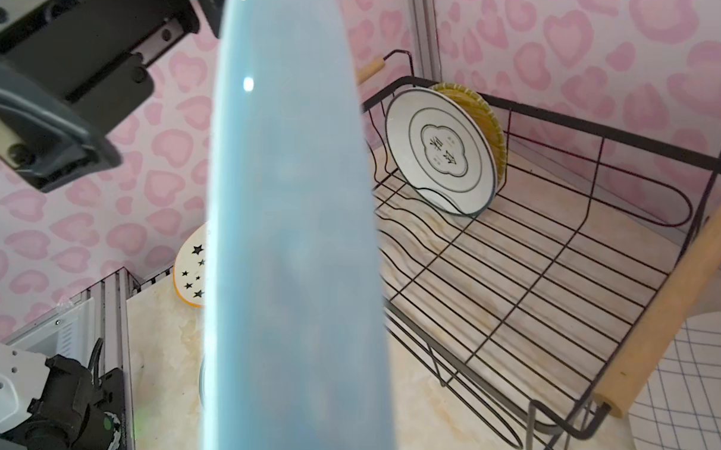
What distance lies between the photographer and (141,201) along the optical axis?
2.299ft

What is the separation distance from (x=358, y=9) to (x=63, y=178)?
68.2cm

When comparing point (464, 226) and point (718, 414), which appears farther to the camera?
point (464, 226)

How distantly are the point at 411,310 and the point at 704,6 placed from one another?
1.418ft

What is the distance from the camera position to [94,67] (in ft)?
0.550

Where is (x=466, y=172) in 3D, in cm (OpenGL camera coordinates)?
(14.7, 7.3, -58.5)

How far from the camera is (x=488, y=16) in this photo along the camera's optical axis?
651mm

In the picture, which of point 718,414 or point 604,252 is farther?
point 604,252

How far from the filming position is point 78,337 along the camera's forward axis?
25.94 inches

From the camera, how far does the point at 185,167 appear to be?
711mm

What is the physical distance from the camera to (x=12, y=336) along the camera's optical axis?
0.698 metres

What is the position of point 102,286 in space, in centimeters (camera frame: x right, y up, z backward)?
(-49.3, -11.0, -72.4)

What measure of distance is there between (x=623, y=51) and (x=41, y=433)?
78.4cm

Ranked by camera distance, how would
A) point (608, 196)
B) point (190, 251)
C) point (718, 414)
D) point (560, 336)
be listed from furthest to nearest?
1. point (190, 251)
2. point (608, 196)
3. point (560, 336)
4. point (718, 414)

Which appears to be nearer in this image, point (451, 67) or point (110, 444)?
point (110, 444)

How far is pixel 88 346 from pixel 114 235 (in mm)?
186

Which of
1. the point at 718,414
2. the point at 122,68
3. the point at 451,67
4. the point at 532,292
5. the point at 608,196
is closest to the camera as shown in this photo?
the point at 122,68

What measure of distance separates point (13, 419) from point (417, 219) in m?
0.560

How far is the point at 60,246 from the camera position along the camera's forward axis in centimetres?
66.8

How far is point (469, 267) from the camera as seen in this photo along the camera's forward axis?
22.76 inches

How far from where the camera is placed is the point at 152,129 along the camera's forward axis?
2.116 feet

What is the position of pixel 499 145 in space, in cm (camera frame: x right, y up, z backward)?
(18.1, 10.1, -54.9)

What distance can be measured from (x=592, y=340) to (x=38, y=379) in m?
0.616
